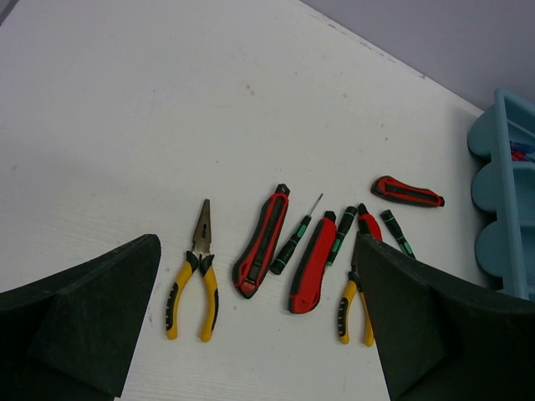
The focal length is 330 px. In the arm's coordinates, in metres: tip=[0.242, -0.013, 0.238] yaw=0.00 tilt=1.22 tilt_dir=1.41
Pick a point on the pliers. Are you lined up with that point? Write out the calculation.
Pliers: at (199, 258)
Spot straight below the gripper: (178, 280)
Error right in the image: about 0.022 m
Error up in the image: about 0.025 m
Image right, in the arm's axes = (cos(yaw), sin(yaw)) = (cos(0.00), sin(0.00)) = (1.000, 0.000)
Image up, in the arm's axes = (-sin(yaw), cos(yaw)) = (0.000, 1.000)
Move = error right * image right + error up * image up = 0.022 * (1.000, 0.000) + 0.025 * (0.000, 1.000) = (0.022, 0.025) m
Goal = tip + move = (0.242, -0.013) + (0.022, 0.025) = (0.264, 0.012) m
Length of the move = sqrt(0.022^2 + 0.025^2) = 0.033 m
Lined up (within 0.02 m)? 0.033 >= 0.02, so no
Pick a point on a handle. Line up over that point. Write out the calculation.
Handle: at (285, 254)
Spot straight below the gripper: (178, 280)
Error right in the image: about 0.132 m
Error up in the image: about 0.036 m
Image right, in the arm's axes = (cos(yaw), sin(yaw)) = (cos(0.00), sin(0.00)) = (1.000, 0.000)
Image up, in the arm's axes = (-sin(yaw), cos(yaw)) = (0.000, 1.000)
Move = error right * image right + error up * image up = 0.132 * (1.000, 0.000) + 0.036 * (0.000, 1.000) = (0.132, 0.036) m
Goal = tip + move = (0.242, -0.013) + (0.132, 0.036) = (0.374, 0.023) m
Length of the move = sqrt(0.132^2 + 0.036^2) = 0.137 m
Already lined up (within 0.02 m)? 0.137 >= 0.02, so no
